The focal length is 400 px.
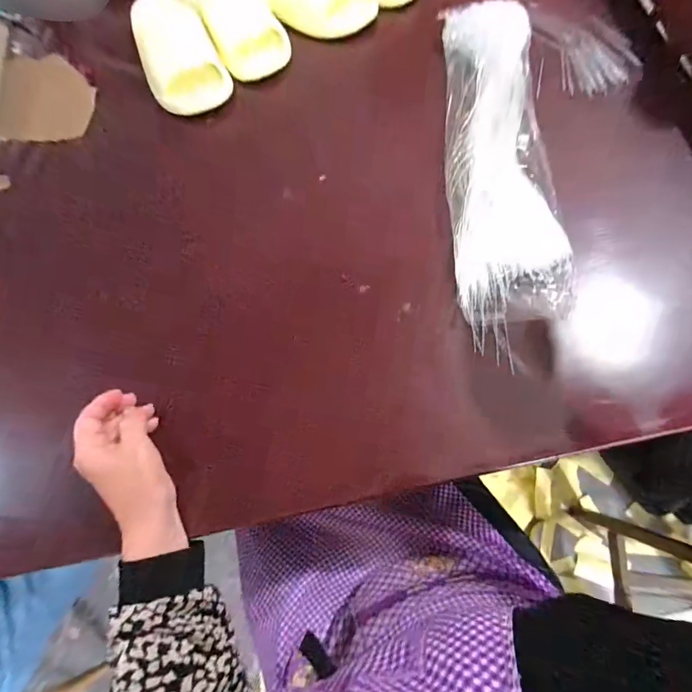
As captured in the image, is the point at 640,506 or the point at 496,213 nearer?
the point at 496,213

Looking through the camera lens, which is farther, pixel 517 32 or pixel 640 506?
pixel 640 506

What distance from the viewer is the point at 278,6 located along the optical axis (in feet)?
2.072

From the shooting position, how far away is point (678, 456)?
91.5cm

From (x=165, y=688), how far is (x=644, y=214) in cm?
79.0

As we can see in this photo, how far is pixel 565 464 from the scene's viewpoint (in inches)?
42.27

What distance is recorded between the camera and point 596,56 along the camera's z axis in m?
0.569

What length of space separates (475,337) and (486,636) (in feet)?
0.924

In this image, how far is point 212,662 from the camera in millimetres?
343

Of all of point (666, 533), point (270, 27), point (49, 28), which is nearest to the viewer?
point (270, 27)

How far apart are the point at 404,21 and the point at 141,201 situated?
50.4 cm

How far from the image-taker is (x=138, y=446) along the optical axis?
37.7 centimetres

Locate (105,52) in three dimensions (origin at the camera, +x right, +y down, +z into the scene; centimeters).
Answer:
(-42.5, -52.2, 78.7)

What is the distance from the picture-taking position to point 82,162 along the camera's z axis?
26.76 inches

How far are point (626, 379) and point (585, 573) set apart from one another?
0.661m

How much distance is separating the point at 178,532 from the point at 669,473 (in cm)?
115.1

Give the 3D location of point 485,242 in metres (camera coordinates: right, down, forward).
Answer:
(0.165, -0.118, 0.456)

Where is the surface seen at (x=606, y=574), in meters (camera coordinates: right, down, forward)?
(0.657, 0.578, 0.909)

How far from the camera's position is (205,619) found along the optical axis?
36.6 cm

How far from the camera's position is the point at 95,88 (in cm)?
68.2

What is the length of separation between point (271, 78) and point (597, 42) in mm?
489

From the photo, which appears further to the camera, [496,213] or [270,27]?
[270,27]

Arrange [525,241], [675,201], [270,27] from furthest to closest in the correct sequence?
[270,27] → [675,201] → [525,241]
